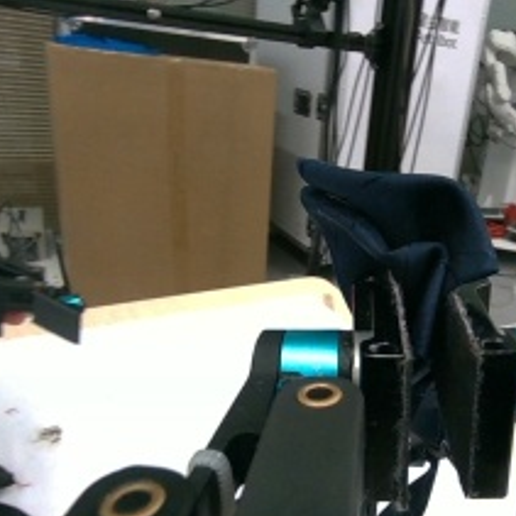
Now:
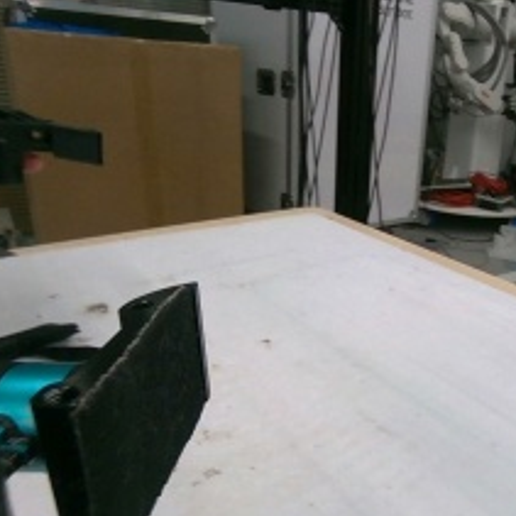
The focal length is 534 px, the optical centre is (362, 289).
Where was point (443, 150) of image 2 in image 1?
[479, 176]
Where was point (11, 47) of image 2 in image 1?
[52, 64]
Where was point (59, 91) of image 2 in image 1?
[94, 107]
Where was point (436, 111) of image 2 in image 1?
[475, 137]
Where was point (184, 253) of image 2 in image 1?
[162, 350]
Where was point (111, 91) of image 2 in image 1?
[145, 109]
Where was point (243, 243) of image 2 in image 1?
[226, 338]
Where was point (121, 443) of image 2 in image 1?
on the gripper
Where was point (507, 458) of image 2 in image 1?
out of view
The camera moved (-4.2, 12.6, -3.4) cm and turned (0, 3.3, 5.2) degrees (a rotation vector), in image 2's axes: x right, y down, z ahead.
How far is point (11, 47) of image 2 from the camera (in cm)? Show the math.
Same point in image 1: (52, 64)
Lens distortion: too large to triangulate
Depth ~ 155.8 cm
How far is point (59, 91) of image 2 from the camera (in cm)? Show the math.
Same point in image 1: (94, 107)
Lens distortion: small
With the camera's turn undone = (94, 107) rotated by (0, -3.3, -5.2) degrees = (38, 128)
Shift in y = 128 - 91 = 37 px
Pixels from centre = 128 - 289 = -161 px
Depth = (focal length * move down - pixels from centre * move ahead) / shift = (534 * 12.6 - (-161) * (-3.4)) / 37 = (6728.4 - 547.4) / 37 = 6181 / 37 = 167.1 cm
